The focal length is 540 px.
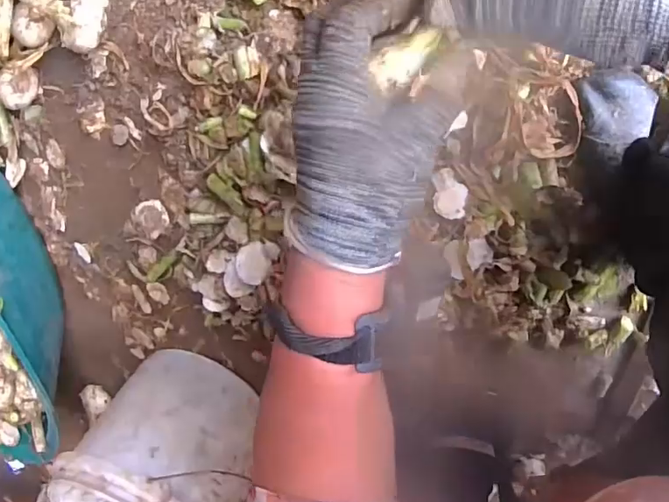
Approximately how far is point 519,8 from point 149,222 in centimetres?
48.8

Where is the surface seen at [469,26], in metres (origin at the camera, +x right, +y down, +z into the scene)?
(0.060, -0.105, 0.231)

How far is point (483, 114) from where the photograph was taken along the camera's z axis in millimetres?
413

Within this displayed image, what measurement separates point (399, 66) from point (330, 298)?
123 mm

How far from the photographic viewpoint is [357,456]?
30.5cm

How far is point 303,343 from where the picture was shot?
0.921 feet

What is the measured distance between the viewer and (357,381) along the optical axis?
293mm

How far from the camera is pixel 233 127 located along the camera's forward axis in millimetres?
494

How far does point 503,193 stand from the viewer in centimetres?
45.6

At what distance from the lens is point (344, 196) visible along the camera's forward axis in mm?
257

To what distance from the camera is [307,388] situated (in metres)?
0.294

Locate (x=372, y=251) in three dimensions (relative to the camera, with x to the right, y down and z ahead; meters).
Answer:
(0.019, 0.000, 0.268)

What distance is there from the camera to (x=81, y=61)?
53.0 centimetres

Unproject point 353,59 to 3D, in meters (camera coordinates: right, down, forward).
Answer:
(0.006, -0.089, 0.244)
